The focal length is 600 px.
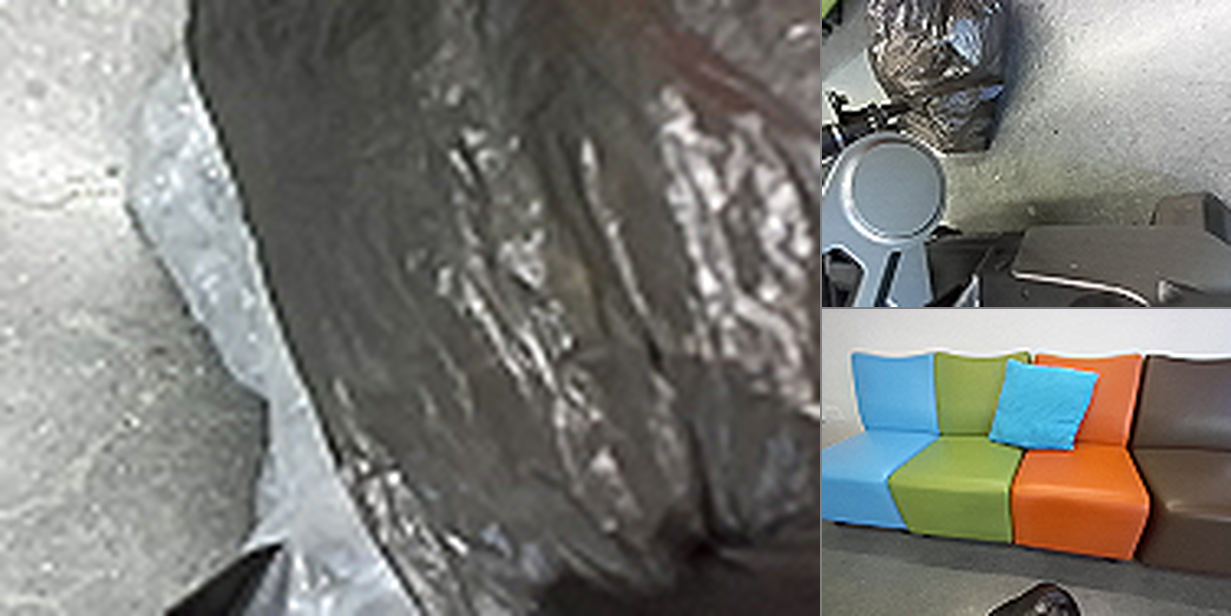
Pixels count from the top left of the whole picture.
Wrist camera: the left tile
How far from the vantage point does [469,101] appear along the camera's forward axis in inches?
4.51

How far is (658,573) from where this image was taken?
0.112 meters

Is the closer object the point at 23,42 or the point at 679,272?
the point at 679,272

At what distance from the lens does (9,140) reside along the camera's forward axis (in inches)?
7.52

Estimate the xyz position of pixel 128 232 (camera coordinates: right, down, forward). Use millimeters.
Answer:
(-99, -27, 204)

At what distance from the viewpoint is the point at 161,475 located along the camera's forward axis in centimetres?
19.7

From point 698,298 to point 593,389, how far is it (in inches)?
0.93

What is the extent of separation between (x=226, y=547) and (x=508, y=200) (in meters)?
0.161

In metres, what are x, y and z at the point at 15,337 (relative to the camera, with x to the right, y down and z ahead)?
(-0.127, 0.009, 0.184)

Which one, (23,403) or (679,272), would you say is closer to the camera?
(679,272)

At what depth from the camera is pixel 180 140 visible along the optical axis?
8.34 inches

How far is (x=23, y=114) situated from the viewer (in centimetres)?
19.4

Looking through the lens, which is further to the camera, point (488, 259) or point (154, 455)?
point (154, 455)

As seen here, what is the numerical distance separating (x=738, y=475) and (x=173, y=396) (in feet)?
0.553

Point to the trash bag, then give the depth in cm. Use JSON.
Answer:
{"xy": [527, 298], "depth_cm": 11.2}

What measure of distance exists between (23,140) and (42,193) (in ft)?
0.062

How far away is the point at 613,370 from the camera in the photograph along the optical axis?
0.357 ft

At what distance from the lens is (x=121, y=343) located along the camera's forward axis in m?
0.198
